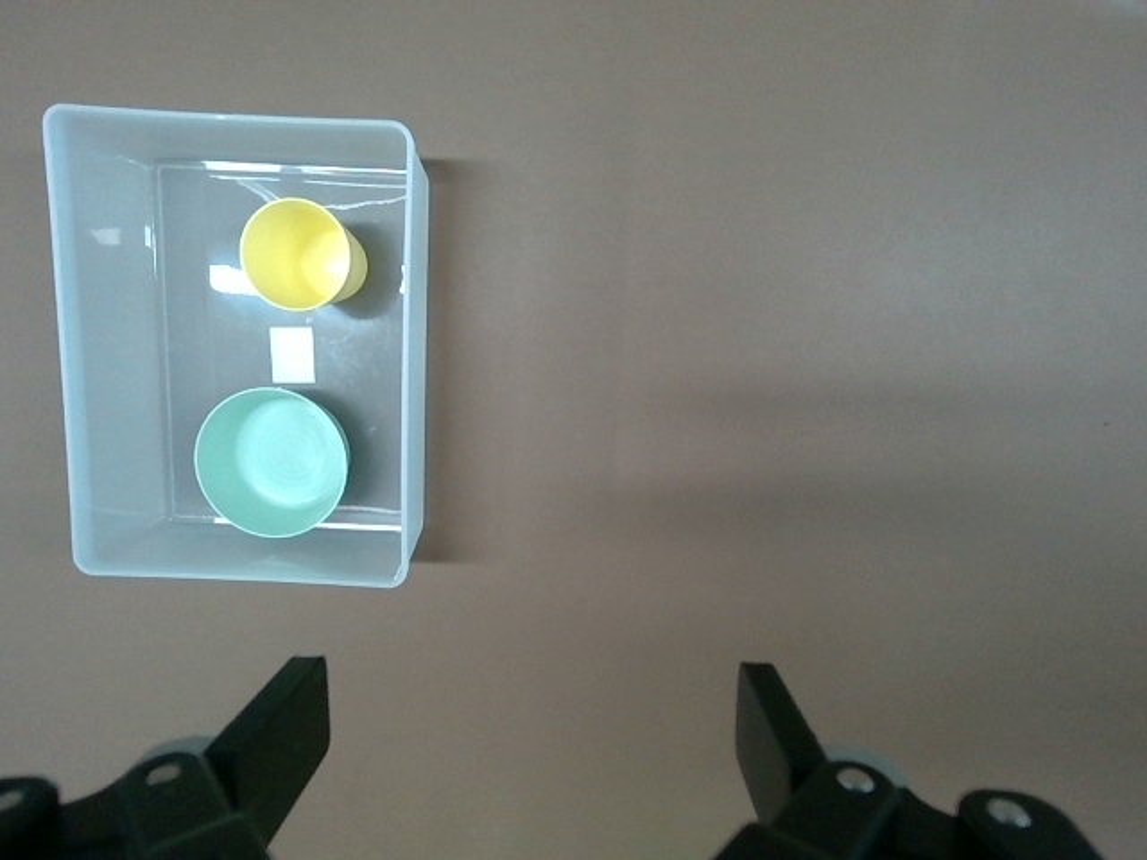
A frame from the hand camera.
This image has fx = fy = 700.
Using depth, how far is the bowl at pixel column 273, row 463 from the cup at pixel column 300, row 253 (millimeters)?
175 millimeters
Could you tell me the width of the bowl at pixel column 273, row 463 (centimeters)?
12 centimeters
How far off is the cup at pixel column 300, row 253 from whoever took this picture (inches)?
22 inches
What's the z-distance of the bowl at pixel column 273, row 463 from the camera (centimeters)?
58 centimeters
